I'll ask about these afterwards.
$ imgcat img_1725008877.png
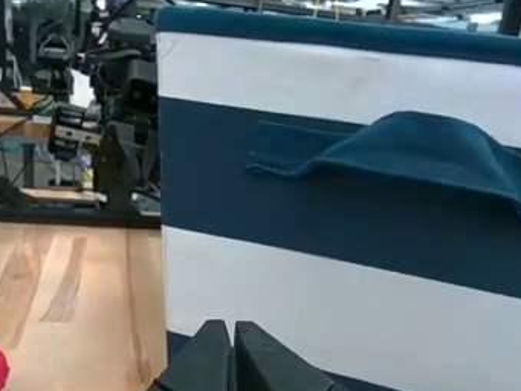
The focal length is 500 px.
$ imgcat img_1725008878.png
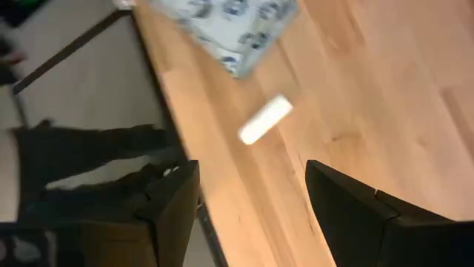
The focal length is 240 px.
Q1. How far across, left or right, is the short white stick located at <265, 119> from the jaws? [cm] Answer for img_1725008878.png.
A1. 2.7cm to the right

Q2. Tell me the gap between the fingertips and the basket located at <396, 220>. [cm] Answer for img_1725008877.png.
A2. about 14.6cm

